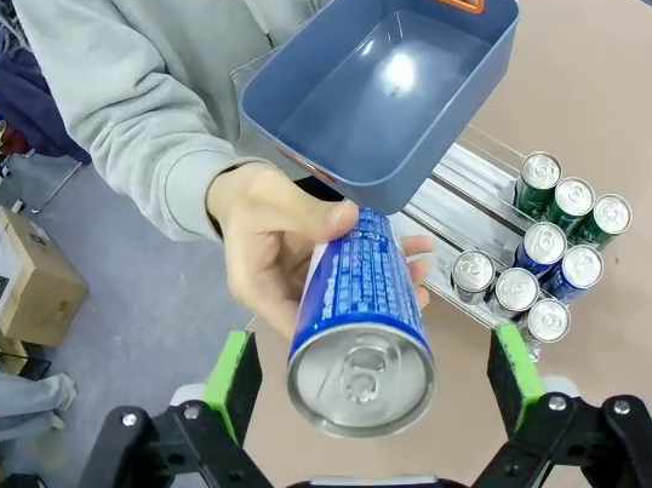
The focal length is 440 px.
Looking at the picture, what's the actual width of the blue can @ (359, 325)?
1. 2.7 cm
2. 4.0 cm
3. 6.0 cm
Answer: 2
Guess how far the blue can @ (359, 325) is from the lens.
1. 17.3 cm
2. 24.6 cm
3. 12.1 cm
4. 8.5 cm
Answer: 3
